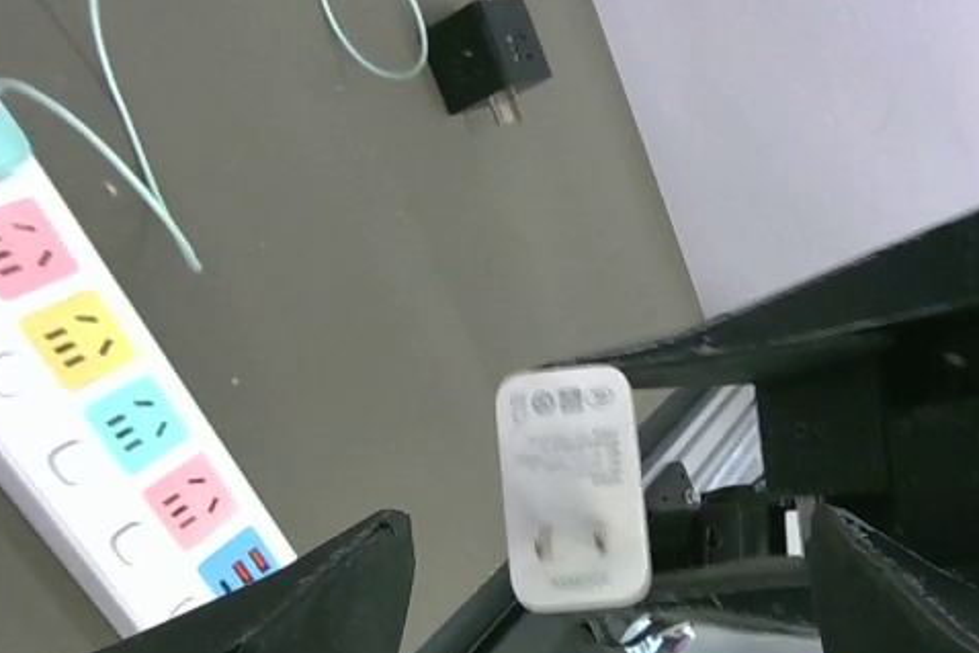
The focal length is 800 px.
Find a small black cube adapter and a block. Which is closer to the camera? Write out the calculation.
Small black cube adapter: at (490, 54), depth ~ 53.8 cm
Block: at (576, 484), depth ~ 18.1 cm
Compare the depths: 18.1 < 53.8
Closer: block
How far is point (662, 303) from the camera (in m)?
0.78
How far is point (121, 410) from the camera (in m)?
0.34
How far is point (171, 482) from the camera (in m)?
0.36
